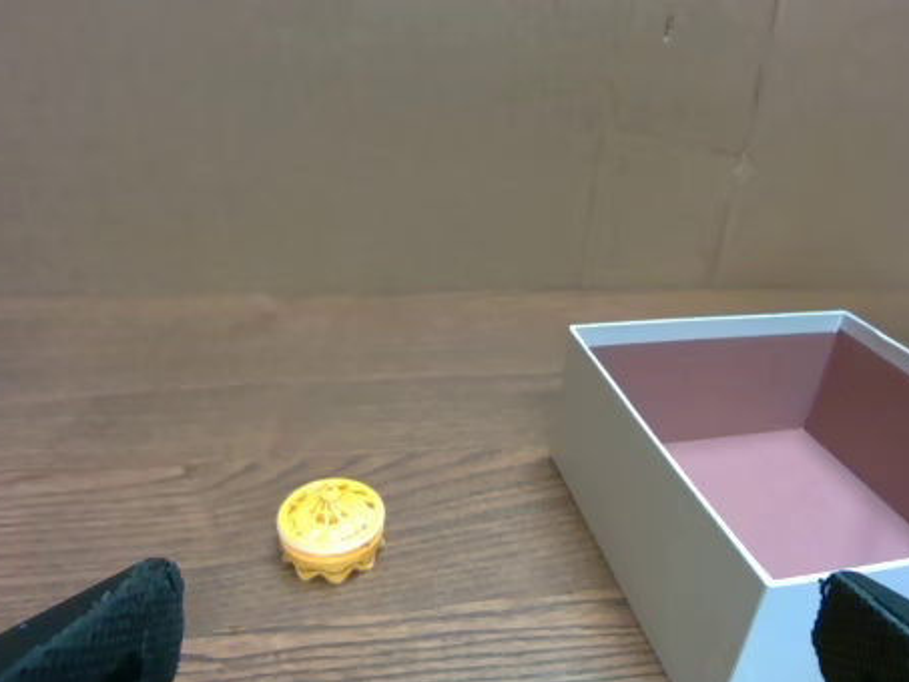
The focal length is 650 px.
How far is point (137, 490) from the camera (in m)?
0.356
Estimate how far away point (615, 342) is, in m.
0.372
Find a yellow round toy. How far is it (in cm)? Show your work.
Pixel: (334, 510)
Opposite edges: (277, 530), (382, 530)
Size in the image = 382 − 277 = 105 px
Real size ≈ 4.9 cm
Distance from the camera = focal length × real size / size in the image = 650 × 4.9 / 105 = 30.3 cm
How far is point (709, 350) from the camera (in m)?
0.393
